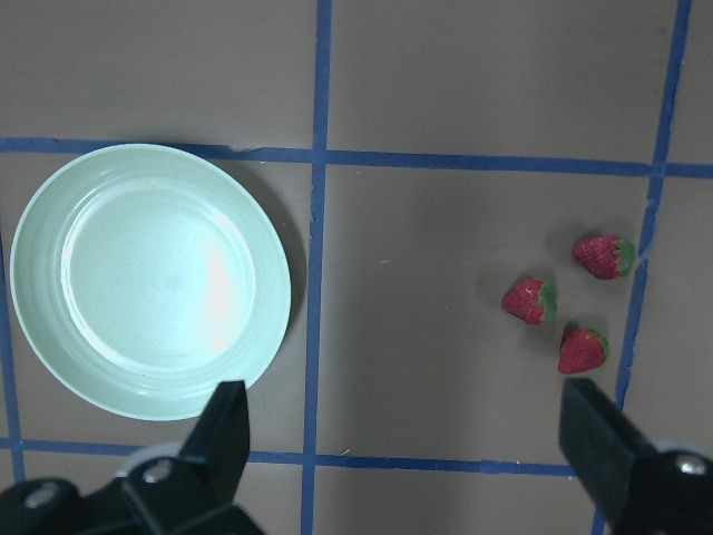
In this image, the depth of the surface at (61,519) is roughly 9.0 cm.
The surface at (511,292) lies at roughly 37.5 cm from the camera.
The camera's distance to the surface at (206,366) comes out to 39.1 cm.
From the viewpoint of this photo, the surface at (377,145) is 36.4 cm away.
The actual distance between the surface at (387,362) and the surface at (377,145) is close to 16.1 cm.
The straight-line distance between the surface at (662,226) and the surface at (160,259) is 36.1 cm.
